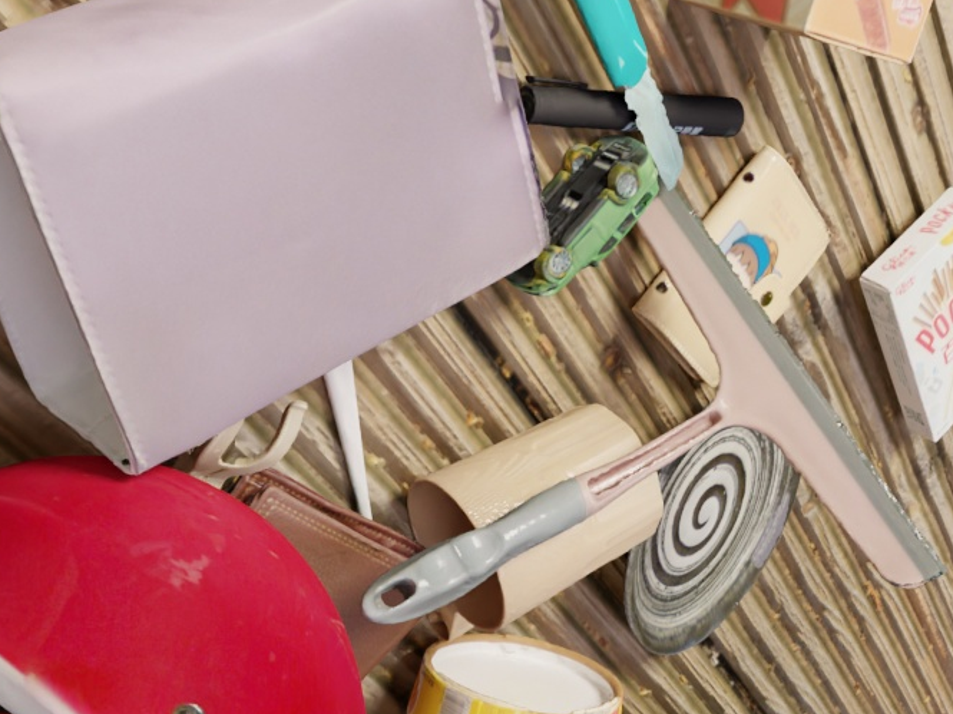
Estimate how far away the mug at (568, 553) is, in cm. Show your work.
Endpoints: (416, 540), (636, 431)
Physical size: about 12.7 cm
Apparent size = sqrt((636 - 416)^2 + (540 - 431)^2) = 246 px
Focal length: about 1310 px
Distance = focal length * physical size / apparent size = 1310 * 12.7 / 246 = 67.6 cm
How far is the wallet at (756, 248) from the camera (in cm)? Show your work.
Endpoints: (805, 188), (671, 354)
Physical size: about 11.8 cm
Apparent size = sqrt((805 - 671)^2 + (354 - 188)^2) = 213 px
Distance = focal length * physical size / apparent size = 1310 * 11.8 / 213 = 72.6 cm
